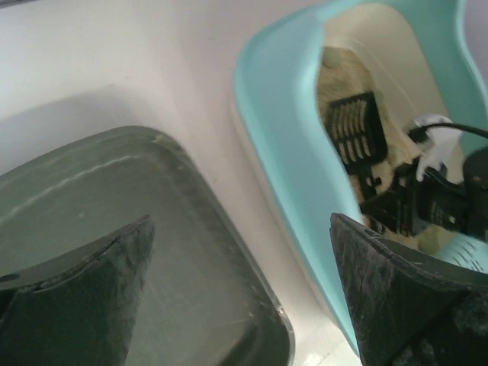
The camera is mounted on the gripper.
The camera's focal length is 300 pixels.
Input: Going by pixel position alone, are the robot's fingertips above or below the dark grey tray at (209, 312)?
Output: In the picture, the robot's fingertips are above the dark grey tray at (209, 312).
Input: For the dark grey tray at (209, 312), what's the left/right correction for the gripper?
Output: 4.5 centimeters to the left.
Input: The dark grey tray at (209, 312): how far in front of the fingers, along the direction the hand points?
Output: Close to 3.5 centimeters.
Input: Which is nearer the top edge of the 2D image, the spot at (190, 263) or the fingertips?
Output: The fingertips are nearer the top of the 2D image than the spot at (190, 263).
